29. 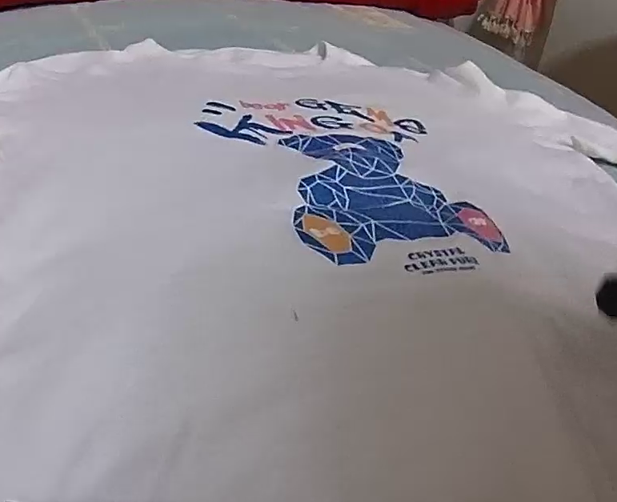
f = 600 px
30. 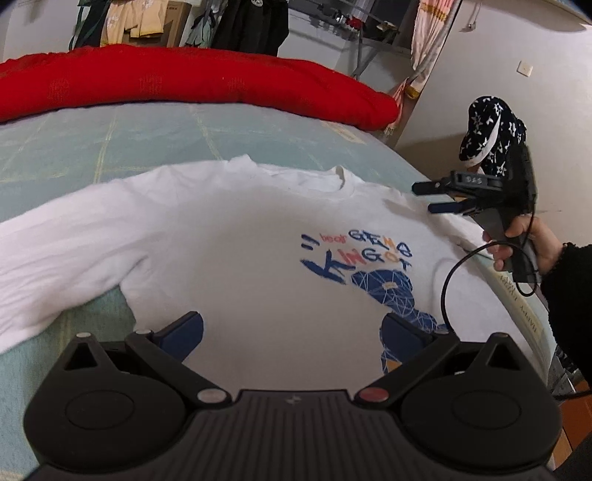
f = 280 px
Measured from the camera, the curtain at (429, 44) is 52.3 in away.
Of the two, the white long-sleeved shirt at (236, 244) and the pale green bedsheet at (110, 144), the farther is the pale green bedsheet.
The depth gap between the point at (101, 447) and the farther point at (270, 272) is 6.8 in.
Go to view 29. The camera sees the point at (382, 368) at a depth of 7.4 in.
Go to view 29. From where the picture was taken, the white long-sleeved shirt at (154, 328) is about 7.2 in away.
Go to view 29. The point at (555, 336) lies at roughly 8.8 in from the camera.
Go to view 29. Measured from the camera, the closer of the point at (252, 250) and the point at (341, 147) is the point at (252, 250).
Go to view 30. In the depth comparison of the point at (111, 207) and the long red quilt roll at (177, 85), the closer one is the point at (111, 207).
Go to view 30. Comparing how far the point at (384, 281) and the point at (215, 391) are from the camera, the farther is the point at (384, 281).
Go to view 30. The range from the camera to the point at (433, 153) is 61.0 in.
